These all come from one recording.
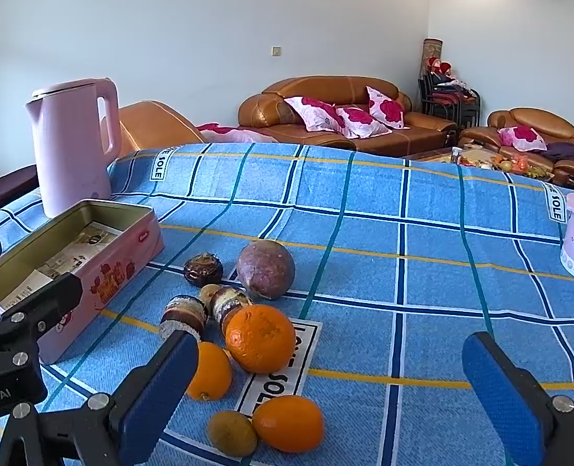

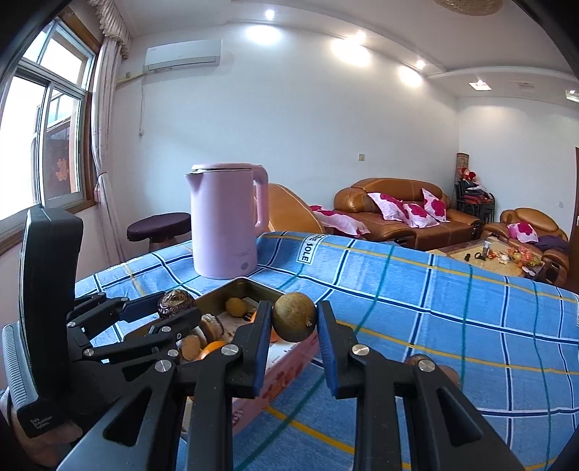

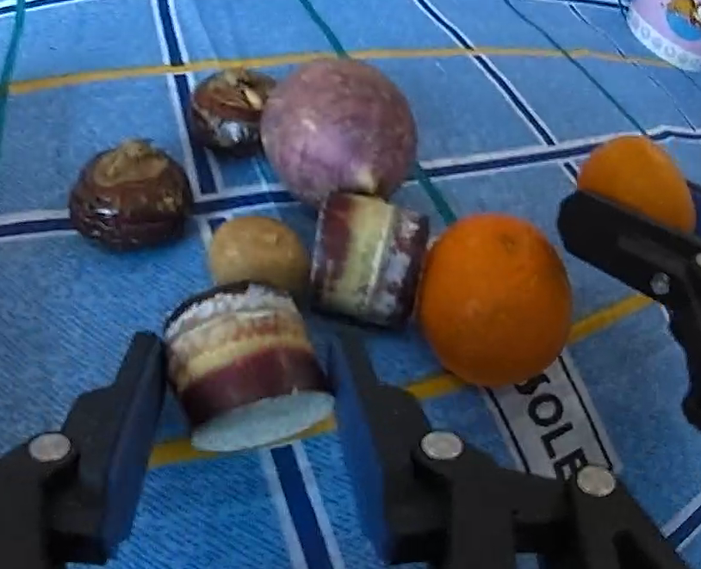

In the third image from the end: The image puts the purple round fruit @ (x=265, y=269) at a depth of 0.8 ft.
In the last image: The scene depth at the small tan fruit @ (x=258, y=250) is 0.4 ft.
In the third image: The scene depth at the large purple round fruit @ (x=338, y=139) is 0.5 ft.
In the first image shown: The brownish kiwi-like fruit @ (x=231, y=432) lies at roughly 0.5 ft from the camera.
